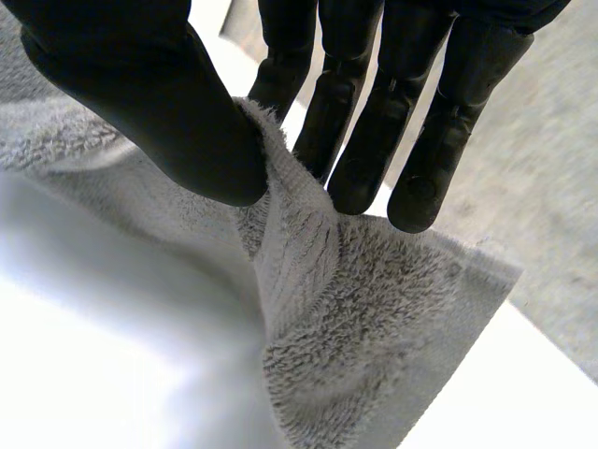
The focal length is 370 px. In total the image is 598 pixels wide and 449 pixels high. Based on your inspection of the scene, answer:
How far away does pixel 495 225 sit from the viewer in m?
0.652

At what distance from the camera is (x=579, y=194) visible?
1.861 ft

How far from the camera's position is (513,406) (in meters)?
0.461

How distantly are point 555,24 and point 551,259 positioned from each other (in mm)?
366

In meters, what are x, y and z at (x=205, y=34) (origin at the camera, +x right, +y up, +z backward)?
(-0.231, 0.477, -0.932)

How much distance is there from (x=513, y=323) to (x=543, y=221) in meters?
0.176

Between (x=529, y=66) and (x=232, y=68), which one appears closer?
(x=529, y=66)

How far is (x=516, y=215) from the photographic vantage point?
629 millimetres

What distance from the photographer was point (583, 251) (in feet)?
1.892

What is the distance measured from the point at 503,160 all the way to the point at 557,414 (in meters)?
0.389

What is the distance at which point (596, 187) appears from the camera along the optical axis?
0.553 metres

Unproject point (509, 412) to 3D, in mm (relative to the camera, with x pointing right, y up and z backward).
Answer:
(264, -236, -450)

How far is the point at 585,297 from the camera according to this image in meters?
0.585

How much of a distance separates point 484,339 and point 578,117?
36.4 centimetres

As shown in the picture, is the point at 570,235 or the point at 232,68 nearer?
the point at 570,235

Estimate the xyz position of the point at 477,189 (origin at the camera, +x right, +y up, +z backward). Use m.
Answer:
(0.328, 0.058, -0.660)

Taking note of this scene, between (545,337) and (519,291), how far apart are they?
0.279 feet

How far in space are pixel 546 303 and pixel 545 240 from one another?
0.358 feet

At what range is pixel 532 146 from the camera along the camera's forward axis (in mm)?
596

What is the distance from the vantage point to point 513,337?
57.7 cm

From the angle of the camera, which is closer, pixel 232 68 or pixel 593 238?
pixel 593 238
